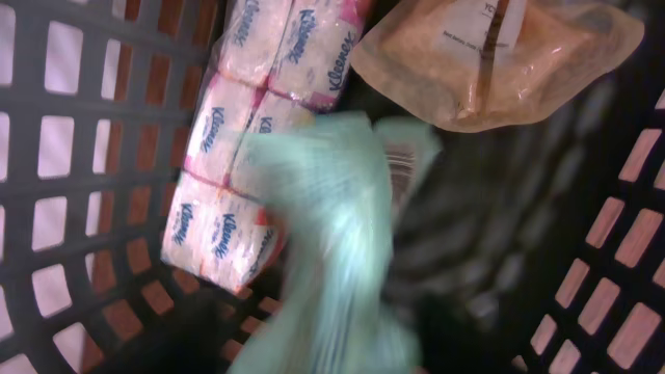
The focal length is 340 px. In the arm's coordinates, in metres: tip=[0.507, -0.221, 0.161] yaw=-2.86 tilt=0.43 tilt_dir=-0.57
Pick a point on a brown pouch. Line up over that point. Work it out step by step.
Brown pouch: pixel (499, 62)
Where the gripper would land: (393, 210)
Offset right in the image ≈ 0.052 m
Offset up in the image ≈ 0.082 m
Image right, in the arm's axes = (cos(yaw), sin(yaw)) = (cos(-2.86), sin(-2.86)) = (-0.961, -0.278)
Image up, in the arm's axes = (-sin(yaw), cos(yaw)) = (0.278, -0.961)
Move = offset right × image right + offset up × image up = 0.052 × (-0.961, -0.278) + 0.082 × (0.278, -0.961) = (-0.027, -0.093) m
Target = tip + move = (0.507, -0.221) + (-0.027, -0.093) = (0.480, -0.314) m
Distance to move = √((-0.027)² + (-0.093)²) = 0.097 m
Already lined up (within 0.02 m)? 0.097 ≥ 0.02, so no
